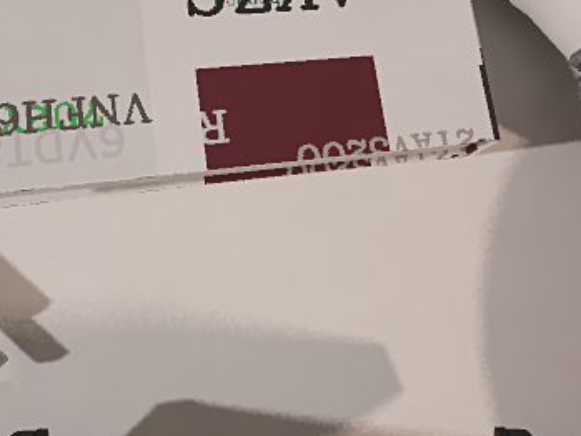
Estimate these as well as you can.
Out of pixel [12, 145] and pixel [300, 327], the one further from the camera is pixel [300, 327].
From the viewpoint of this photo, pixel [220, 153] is fourteen centimetres away.
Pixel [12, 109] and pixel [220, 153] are four centimetres apart.
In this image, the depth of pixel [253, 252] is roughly fifteen centimetres.
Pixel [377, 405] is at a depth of fifteen centimetres.
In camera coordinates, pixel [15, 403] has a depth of fourteen centimetres.
